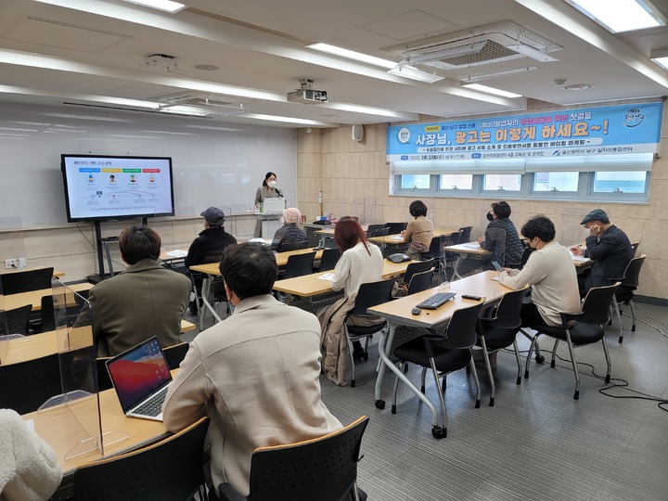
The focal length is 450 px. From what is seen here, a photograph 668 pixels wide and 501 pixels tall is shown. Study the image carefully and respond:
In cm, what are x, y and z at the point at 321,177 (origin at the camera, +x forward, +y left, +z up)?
(1032, 28, 165)

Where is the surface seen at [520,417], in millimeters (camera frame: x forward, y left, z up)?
(3188, -1311, -1175)

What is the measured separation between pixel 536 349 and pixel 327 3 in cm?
343

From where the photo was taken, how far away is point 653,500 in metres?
2.36

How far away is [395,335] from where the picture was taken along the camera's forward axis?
10.9 ft

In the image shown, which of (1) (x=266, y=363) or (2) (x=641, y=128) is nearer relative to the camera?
(1) (x=266, y=363)

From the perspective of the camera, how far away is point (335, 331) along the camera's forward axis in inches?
143

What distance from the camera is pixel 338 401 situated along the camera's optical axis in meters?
3.42

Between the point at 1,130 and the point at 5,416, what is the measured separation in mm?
7094

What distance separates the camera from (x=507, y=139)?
24.2ft

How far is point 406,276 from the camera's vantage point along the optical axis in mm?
4496

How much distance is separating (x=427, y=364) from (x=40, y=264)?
644 centimetres

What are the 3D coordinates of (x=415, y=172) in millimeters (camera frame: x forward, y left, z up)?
(8664, -1548, 1495)

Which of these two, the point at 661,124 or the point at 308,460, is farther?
the point at 661,124

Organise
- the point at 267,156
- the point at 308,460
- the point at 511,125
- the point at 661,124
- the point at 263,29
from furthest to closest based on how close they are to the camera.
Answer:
the point at 267,156 > the point at 511,125 > the point at 661,124 > the point at 263,29 > the point at 308,460

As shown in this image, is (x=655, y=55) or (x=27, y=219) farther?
(x=27, y=219)

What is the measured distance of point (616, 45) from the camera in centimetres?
402

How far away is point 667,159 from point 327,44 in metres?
4.77

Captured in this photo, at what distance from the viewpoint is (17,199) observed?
6691 mm

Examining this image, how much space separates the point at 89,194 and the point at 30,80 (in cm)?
225

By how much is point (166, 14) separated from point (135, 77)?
219cm

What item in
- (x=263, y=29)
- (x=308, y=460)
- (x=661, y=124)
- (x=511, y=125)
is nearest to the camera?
(x=308, y=460)

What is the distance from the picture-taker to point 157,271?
2.51 metres
